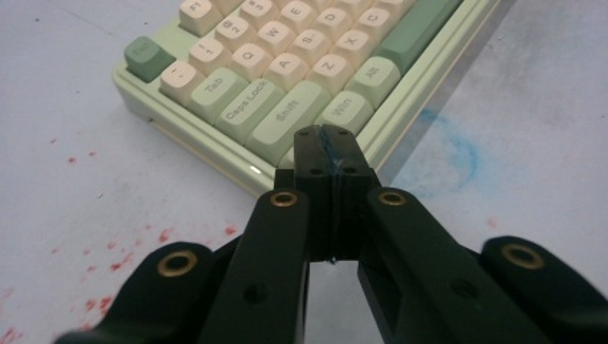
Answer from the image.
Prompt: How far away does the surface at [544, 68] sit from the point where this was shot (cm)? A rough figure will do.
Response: 16

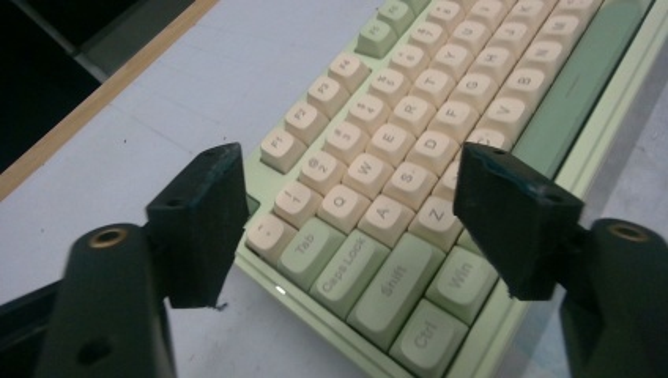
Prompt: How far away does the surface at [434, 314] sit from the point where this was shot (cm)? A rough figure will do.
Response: 11

